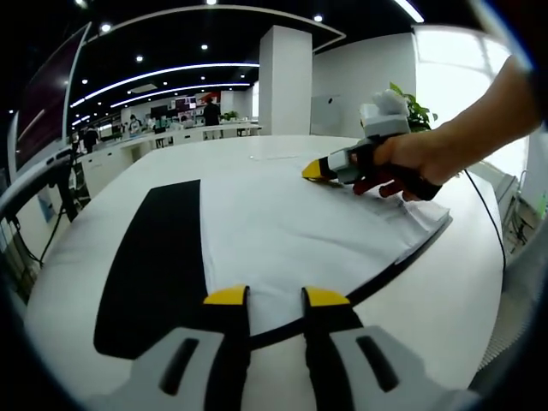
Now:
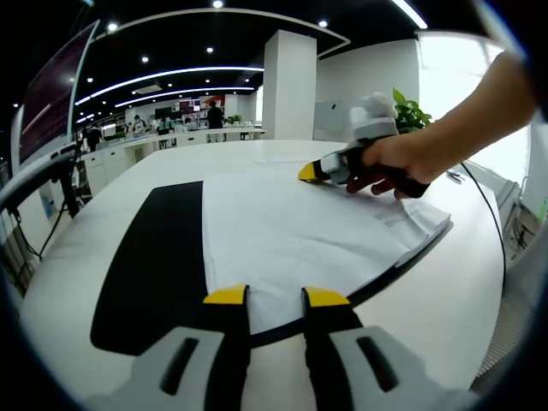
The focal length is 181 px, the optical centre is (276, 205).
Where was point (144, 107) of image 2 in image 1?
[139, 106]
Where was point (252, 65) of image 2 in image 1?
[247, 61]
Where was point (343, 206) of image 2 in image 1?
[344, 204]
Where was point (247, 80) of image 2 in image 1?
[242, 76]
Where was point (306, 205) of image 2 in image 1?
[305, 203]
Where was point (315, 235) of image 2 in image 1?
[314, 234]
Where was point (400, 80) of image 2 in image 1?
[397, 74]
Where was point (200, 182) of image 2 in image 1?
[198, 181]
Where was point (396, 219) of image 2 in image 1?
[395, 215]
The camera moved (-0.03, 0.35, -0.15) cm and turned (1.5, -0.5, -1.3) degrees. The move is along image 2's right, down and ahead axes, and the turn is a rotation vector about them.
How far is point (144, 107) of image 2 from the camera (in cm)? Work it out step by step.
Match in image 1: (139, 106)
Lens distortion: too large to triangulate
Estimated depth ~ 458.8 cm
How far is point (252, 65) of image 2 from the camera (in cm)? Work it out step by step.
Match in image 1: (247, 61)
Lens distortion: too large to triangulate
Estimated depth ~ 390.4 cm
